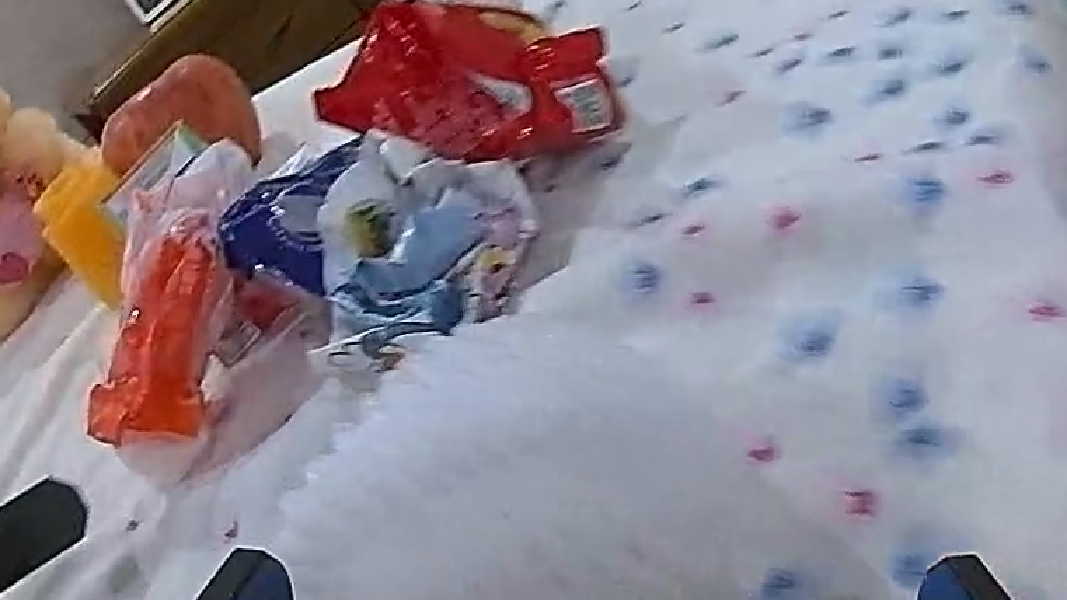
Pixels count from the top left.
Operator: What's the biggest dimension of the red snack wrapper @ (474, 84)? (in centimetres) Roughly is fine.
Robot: approximately 8 cm
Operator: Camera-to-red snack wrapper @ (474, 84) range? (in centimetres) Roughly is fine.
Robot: approximately 24 cm
